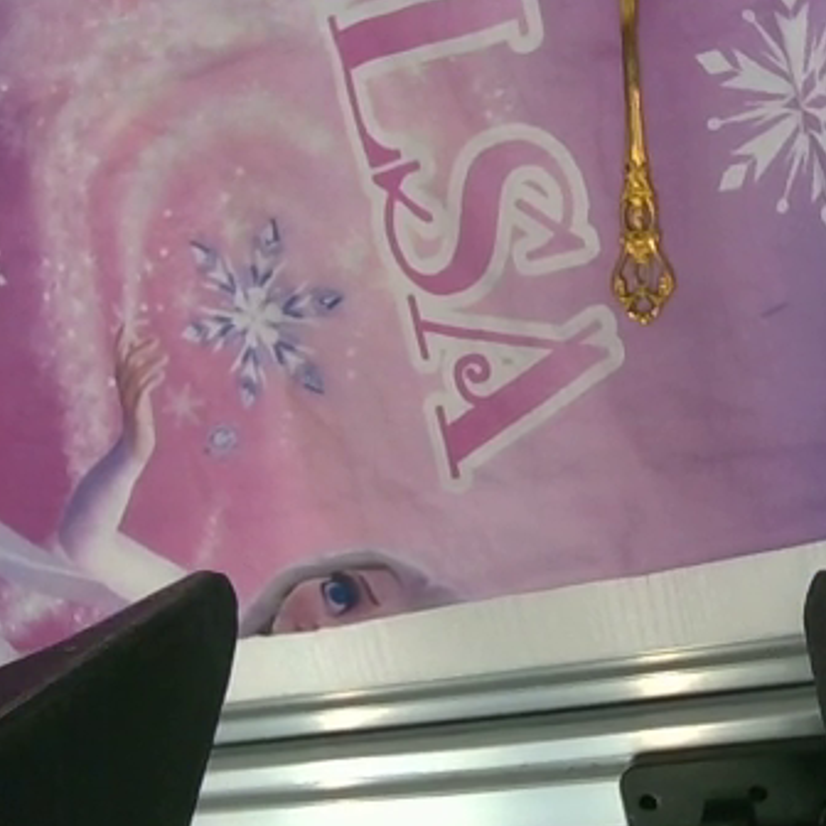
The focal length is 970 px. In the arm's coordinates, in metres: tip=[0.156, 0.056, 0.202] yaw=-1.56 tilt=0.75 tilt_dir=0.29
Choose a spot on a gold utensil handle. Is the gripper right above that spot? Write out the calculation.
Gold utensil handle: at (642, 279)
Spot straight below the gripper: (660, 430)
Gap right in the image ≈ -0.007 m
Gap up in the image ≈ 0.051 m
Image right, in the arm's axes = (cos(yaw), sin(yaw)) = (cos(-1.56), sin(-1.56)) = (0.011, -1.000)
Image up, in the arm's axes = (-sin(yaw), cos(yaw)) = (1.000, 0.011)
Move = gap right × image right + gap up × image up = -0.007 × (0.011, -1.000) + 0.051 × (1.000, 0.011) = (0.051, 0.008) m
Target = tip + move = (0.156, 0.056) + (0.051, 0.008) = (0.207, 0.064) m
Distance to move = √(0.051² + 0.008²) = 0.052 m
Lined up (within 0.02 m)? 0.052 ≥ 0.02, so no
